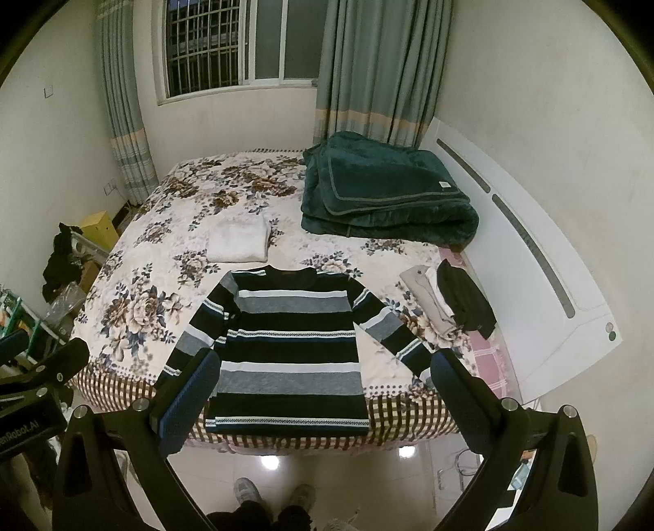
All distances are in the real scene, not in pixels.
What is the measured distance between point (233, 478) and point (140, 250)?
110.5 cm

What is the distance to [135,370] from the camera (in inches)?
23.57

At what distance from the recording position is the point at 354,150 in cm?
119.6

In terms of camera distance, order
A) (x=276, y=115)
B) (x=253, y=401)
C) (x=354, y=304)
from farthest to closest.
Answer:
(x=276, y=115) > (x=354, y=304) > (x=253, y=401)

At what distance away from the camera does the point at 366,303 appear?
0.861 m

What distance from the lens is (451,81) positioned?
1.105 m

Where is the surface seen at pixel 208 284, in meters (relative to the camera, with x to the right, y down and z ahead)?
(-0.432, 0.016, 0.847)

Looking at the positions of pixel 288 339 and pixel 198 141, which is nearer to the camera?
pixel 288 339

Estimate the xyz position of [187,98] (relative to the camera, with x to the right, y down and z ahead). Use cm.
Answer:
(-105.5, -137.7, 131.1)

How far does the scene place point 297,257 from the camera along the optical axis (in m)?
0.979

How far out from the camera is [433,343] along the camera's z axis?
2.580ft

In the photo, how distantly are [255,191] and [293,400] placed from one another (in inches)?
40.98

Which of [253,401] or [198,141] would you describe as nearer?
[253,401]

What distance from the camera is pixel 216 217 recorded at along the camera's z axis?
1.086 metres

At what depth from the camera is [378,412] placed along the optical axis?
2.078 ft

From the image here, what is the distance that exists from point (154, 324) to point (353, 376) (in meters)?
0.688

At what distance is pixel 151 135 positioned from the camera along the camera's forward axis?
4.762 ft

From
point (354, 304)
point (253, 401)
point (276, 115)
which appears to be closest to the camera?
point (253, 401)

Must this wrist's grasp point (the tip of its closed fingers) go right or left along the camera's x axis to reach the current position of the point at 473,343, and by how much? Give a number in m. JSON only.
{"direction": "right", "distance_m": 0.546}

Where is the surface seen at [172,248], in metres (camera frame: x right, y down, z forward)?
(-0.674, -0.137, 0.948)

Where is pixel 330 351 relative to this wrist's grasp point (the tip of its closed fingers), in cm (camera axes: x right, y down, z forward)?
(1.0, 17.9, 60.1)

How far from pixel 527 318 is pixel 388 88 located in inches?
62.40

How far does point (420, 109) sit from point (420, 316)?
1.464m

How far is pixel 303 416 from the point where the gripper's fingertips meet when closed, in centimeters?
58.2

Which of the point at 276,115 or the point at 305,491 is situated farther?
the point at 276,115

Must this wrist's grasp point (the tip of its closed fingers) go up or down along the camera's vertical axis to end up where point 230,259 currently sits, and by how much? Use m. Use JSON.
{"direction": "up", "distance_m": 0.113}

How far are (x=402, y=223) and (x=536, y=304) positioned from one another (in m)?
0.650
